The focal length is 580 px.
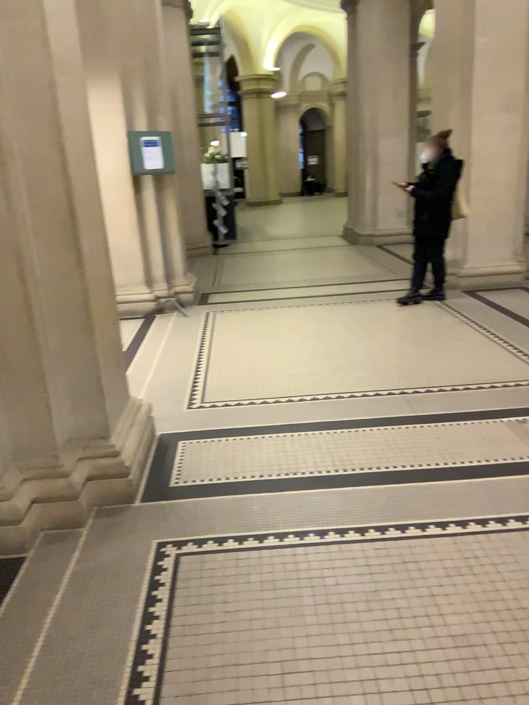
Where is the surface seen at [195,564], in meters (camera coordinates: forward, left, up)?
(2.17, 0.25, -0.82)

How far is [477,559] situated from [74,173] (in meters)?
2.14

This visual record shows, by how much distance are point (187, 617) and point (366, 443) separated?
1.43m

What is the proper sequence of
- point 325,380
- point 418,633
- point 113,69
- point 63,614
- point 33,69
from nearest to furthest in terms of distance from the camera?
point 418,633 → point 63,614 → point 33,69 → point 113,69 → point 325,380

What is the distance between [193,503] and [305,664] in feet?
3.25

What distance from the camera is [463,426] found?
317 centimetres

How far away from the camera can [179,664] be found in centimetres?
175

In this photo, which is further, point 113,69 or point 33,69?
point 113,69

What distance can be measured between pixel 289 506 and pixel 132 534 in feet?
2.17

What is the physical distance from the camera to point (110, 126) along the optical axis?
2.82 metres

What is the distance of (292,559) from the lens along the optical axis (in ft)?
7.08

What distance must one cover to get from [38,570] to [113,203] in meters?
1.78

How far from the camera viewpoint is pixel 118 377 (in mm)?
2666

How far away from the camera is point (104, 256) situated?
262cm

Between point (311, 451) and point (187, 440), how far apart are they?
0.69m

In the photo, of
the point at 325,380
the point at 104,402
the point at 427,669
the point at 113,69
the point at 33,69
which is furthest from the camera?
the point at 325,380

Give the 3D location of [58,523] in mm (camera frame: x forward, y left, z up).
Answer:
(2457, 868, -754)

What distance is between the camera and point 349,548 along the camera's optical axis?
2195mm

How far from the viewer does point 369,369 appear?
13.4 feet

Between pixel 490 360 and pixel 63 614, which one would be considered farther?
pixel 490 360

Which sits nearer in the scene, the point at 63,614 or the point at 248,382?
the point at 63,614

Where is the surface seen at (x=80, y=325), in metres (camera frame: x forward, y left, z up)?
(2.58, 0.81, 0.09)

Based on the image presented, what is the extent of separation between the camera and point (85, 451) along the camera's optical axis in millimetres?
2576
